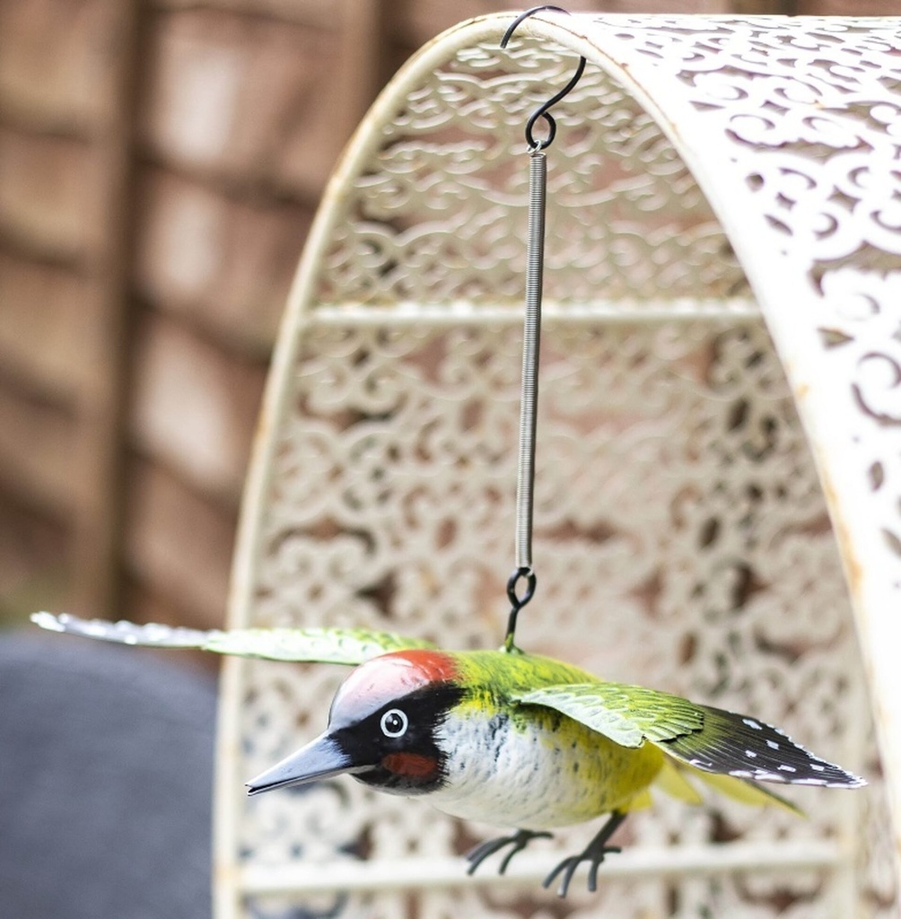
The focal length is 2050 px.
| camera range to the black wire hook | 0.758 m |
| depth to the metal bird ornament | 0.724 m |
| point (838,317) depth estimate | 0.625 m |
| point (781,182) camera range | 0.660 m |
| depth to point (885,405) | 0.615 m |
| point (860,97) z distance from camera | 0.702 m |
